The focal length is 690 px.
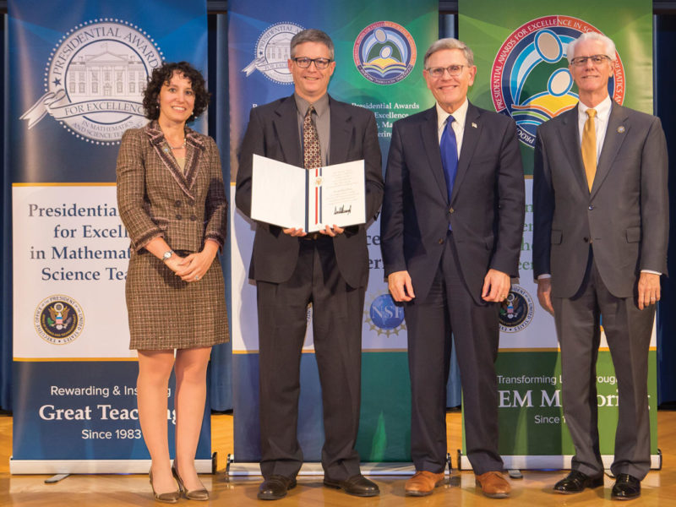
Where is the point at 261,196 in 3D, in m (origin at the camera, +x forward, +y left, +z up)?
(2.85, 0.31, 0.23)

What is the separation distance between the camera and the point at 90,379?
3.51 meters

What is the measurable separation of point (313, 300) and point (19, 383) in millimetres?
1616

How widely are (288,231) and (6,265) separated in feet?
9.60

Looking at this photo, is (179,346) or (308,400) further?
(308,400)

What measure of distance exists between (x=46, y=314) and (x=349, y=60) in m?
2.00

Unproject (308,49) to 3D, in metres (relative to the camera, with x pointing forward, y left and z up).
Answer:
(3.04, 0.13, 0.90)

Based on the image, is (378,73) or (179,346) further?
(378,73)

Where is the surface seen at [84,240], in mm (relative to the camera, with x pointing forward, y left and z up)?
(3490, 1275, 66)

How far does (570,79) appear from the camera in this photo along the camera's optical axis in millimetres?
3513

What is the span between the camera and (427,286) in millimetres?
3015

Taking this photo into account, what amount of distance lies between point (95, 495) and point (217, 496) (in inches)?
22.3

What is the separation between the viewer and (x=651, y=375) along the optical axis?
3423mm

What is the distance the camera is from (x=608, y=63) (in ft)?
10.1

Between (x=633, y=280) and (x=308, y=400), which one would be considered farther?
(x=308, y=400)

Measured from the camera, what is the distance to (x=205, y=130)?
351cm

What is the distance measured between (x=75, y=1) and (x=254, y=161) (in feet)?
4.80

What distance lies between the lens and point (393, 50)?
349 cm

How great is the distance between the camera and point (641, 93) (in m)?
3.48

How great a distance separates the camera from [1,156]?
16.6ft

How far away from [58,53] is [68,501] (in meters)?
2.15
